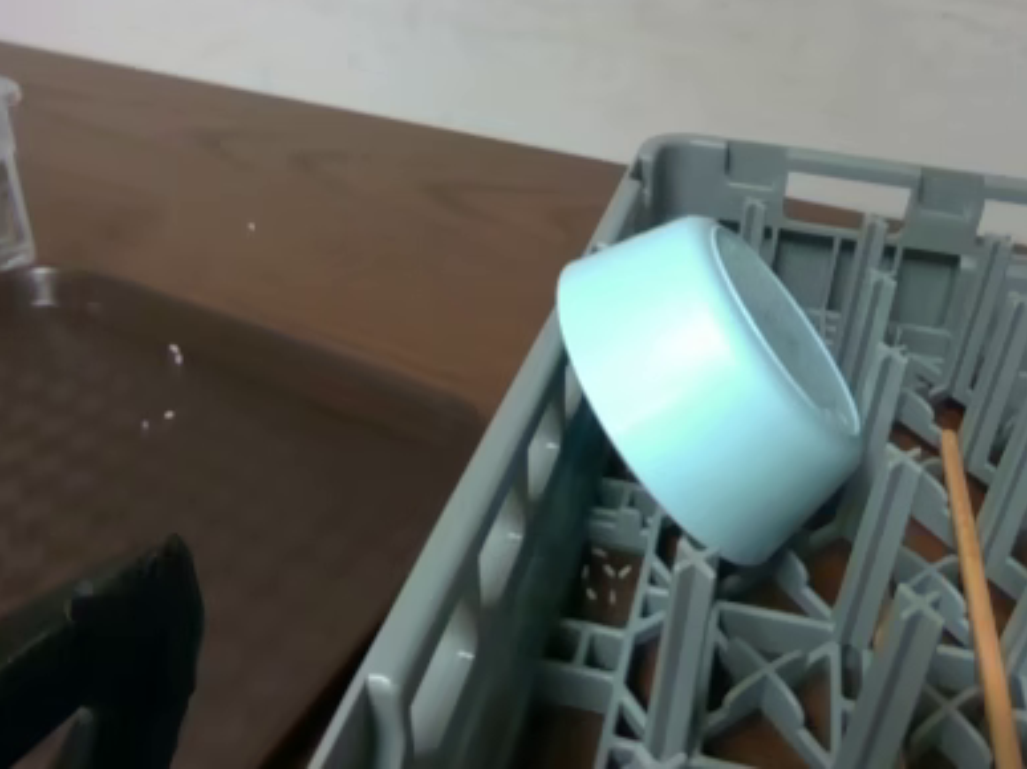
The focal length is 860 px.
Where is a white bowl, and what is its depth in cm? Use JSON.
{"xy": [717, 396], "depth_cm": 23.8}
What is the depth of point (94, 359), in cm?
39.5
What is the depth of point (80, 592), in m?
0.077
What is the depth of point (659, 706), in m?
0.231
